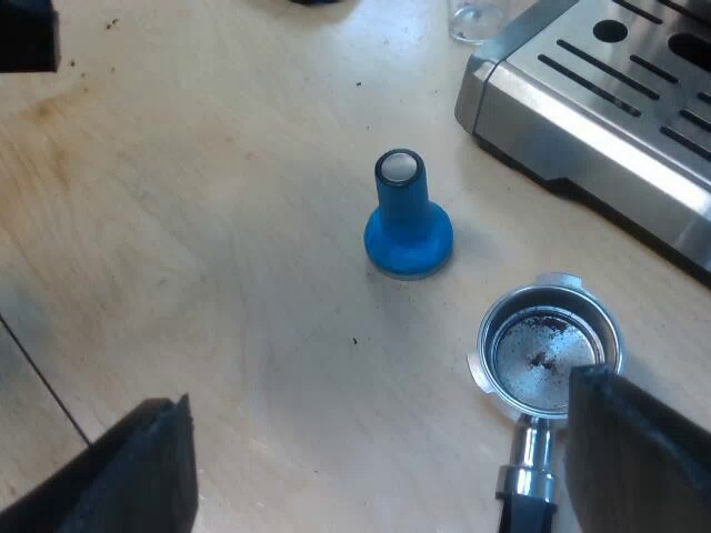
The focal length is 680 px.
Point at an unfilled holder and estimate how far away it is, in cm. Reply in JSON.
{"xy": [550, 355], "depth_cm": 30.2}
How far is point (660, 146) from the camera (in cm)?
33.9
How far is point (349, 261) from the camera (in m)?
0.39
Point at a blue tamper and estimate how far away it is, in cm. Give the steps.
Position in the image: (407, 228)
Edge pixels: (371, 213), (447, 213)
Size in the image = 447 - 371 = 76 px
Real size ≈ 4.3 cm
Depth = focal length * real size / size in the image = 680 * 4.3 / 76 = 38.5 cm
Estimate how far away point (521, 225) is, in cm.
39.1
